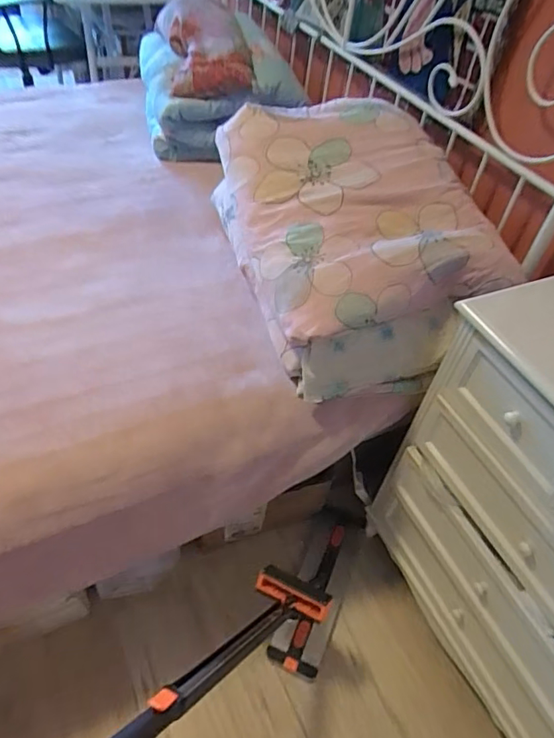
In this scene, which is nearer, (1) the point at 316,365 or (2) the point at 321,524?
(1) the point at 316,365

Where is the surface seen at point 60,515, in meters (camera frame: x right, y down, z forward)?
(-0.344, 0.232, 0.837)

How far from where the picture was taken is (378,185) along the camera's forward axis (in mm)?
1028

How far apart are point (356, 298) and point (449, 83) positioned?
1.768ft

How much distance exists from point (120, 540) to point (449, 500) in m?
0.607

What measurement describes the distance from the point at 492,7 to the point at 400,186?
1.159ft

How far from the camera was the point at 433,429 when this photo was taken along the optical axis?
1008 millimetres

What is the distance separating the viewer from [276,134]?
3.445 feet

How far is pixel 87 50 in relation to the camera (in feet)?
7.977

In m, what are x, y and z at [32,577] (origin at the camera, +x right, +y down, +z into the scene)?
(-0.386, 0.330, 0.834)

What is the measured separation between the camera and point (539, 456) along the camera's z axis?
810 mm

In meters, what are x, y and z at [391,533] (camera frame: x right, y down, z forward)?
(0.273, 0.393, 1.259)

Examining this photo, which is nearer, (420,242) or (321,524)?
(420,242)

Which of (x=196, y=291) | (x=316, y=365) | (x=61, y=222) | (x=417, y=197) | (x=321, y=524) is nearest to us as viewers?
(x=316, y=365)

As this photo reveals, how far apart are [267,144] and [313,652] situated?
110.1 centimetres

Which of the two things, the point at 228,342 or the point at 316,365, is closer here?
the point at 316,365

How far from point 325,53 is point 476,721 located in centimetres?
164.1

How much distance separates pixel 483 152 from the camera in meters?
1.079

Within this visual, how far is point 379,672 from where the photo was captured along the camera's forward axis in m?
1.206

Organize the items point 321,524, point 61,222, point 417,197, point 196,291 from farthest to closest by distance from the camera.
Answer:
1. point 321,524
2. point 61,222
3. point 196,291
4. point 417,197

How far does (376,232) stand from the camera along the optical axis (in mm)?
969

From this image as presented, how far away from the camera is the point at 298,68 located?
61.55 inches

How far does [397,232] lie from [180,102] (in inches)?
30.09
